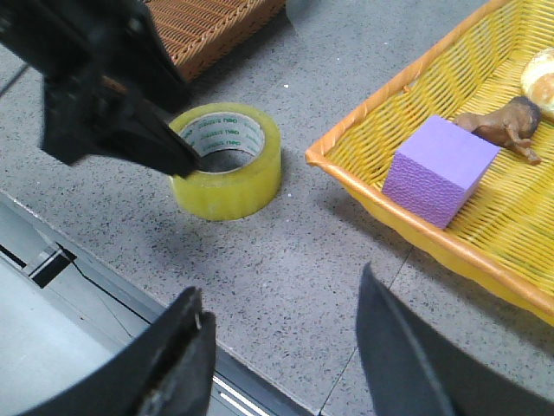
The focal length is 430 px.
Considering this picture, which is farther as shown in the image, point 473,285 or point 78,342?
point 78,342

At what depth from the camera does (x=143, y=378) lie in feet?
0.235

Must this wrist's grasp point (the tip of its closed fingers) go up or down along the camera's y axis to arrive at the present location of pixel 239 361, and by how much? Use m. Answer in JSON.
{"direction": "down", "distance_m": 0.087}

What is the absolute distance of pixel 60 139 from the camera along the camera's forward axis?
0.216 meters

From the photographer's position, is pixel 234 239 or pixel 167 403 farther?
pixel 234 239

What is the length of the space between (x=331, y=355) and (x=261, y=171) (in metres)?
0.156

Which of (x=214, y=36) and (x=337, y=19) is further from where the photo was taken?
(x=337, y=19)

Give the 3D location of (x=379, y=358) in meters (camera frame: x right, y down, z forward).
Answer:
(0.022, 0.033, 0.088)

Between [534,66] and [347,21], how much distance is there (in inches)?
10.00

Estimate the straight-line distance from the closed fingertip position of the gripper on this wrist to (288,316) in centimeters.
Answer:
22.1

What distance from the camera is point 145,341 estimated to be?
84 mm

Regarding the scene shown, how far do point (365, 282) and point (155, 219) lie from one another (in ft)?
1.019

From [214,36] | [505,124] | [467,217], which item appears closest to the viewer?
[467,217]

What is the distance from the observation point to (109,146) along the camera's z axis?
0.817 feet

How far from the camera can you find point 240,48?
56.1cm

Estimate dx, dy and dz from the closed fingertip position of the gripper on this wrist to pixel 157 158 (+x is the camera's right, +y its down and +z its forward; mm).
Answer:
(-80, -58, 165)

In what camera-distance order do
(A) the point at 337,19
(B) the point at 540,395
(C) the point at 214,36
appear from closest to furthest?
(B) the point at 540,395 → (C) the point at 214,36 → (A) the point at 337,19

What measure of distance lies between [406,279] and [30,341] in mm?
1166

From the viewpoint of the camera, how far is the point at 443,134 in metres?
0.344

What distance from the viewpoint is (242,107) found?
416mm

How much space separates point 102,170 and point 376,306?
15.49 inches

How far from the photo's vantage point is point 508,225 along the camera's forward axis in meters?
0.362

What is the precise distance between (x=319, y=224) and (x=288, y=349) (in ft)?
0.379

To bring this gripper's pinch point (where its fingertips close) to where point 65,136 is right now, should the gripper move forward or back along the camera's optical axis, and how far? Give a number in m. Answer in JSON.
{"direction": "forward", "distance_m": 0.098}

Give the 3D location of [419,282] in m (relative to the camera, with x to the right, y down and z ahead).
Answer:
(0.117, 0.068, 0.344)

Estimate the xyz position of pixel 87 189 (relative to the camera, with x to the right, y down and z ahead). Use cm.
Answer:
(-18.2, -0.8, 41.8)

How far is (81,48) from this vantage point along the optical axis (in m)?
0.228
